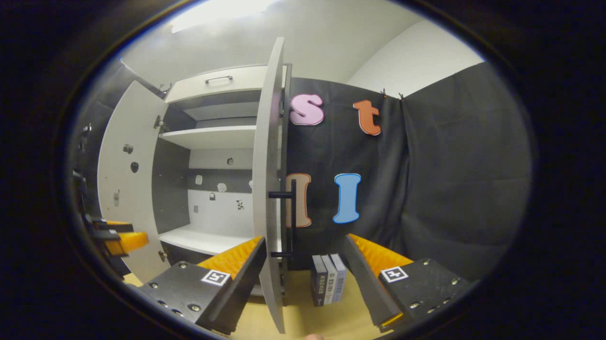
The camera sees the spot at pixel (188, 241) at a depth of 38.6 cm.
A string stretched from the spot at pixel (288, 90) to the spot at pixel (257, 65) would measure 21.6 cm.
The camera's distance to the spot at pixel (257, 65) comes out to 46.2 cm.
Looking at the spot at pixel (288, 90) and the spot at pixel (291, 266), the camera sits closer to the spot at pixel (288, 90).
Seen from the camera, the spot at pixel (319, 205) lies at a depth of 76.1 cm.
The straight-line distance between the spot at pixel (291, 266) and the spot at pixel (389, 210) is 69.9 cm.
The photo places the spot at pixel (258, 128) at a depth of 17.5 cm.
